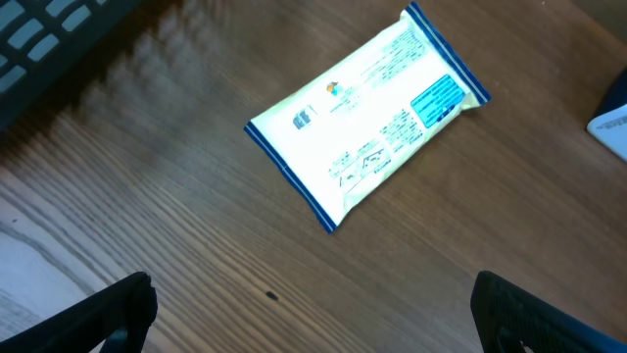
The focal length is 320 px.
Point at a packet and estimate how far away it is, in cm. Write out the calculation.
Pixel: (345, 130)
Edge pixels: (287, 179), (450, 46)
Size in pixels = √((450 − 287)² + (179 − 46)²) = 210 px
Real size ≈ 23.1 cm
Distance from the camera = focal length × real size ÷ size in pixels = 320 × 23.1 ÷ 210 = 35.2 cm
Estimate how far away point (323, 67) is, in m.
0.358
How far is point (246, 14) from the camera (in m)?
0.354
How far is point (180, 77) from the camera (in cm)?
33.2
